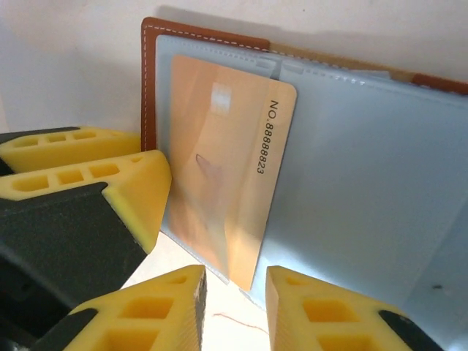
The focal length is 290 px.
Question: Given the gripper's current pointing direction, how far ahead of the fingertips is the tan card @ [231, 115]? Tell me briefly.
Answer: 3 centimetres or so.

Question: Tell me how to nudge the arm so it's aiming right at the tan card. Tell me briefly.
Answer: I'd say 0 centimetres to the left and 5 centimetres up.

